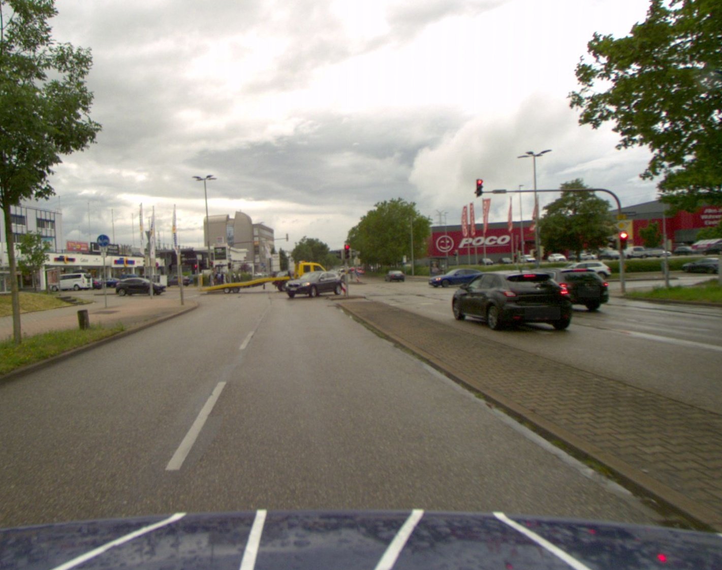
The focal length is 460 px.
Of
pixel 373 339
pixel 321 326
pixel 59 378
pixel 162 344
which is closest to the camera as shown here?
pixel 59 378

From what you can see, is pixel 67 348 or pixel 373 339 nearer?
pixel 67 348

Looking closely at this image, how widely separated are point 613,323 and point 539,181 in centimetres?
2808

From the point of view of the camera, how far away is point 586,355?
9.63 metres

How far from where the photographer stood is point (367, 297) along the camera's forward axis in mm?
26846

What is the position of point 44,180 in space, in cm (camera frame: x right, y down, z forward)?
(-601, -199, 768)

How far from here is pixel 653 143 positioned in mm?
14158

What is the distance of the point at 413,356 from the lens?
9080 mm

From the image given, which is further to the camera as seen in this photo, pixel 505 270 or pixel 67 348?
pixel 505 270

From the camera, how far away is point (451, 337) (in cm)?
1116

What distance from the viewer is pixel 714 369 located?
8.49 m

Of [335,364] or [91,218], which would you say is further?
[91,218]

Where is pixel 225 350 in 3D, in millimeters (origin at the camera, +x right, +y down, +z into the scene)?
(-3038, 1442, 9781)

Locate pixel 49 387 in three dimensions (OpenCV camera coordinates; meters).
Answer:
(-4.82, 1.60, 6.31)

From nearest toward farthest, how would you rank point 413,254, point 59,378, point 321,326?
point 59,378, point 321,326, point 413,254

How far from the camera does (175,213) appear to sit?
2024 inches

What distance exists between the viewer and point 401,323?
1405cm

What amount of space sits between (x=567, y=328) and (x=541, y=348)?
1.17 metres

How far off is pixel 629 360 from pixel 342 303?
14067 millimetres

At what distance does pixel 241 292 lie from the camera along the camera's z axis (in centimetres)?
3660

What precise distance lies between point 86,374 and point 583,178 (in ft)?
174

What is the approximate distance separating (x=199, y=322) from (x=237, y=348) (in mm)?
6172

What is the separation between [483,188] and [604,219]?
1124 inches
